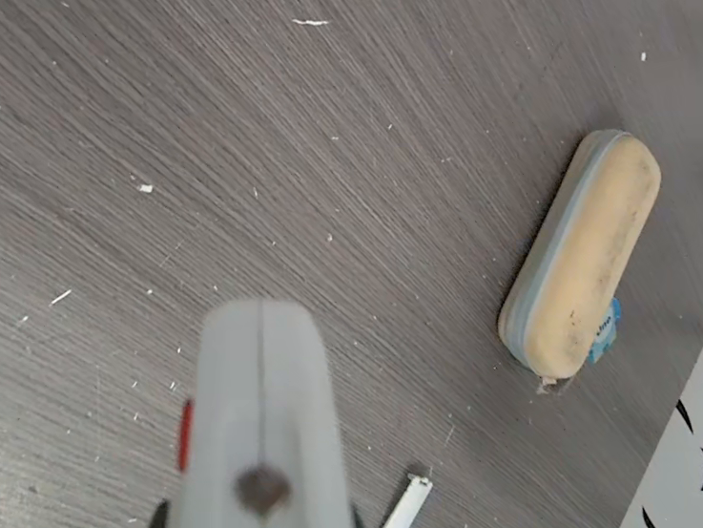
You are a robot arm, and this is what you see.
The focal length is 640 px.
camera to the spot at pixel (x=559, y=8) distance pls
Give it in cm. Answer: Around 46.2cm
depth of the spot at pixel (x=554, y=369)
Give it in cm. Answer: Around 49.9cm
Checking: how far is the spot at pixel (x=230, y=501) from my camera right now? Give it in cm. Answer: Around 6.3cm
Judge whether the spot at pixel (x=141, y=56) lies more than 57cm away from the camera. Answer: No
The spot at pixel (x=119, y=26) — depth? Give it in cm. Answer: Around 24.9cm
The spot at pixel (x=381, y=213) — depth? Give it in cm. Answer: Around 39.3cm
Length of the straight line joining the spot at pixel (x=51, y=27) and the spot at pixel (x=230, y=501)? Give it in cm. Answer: Around 22.6cm
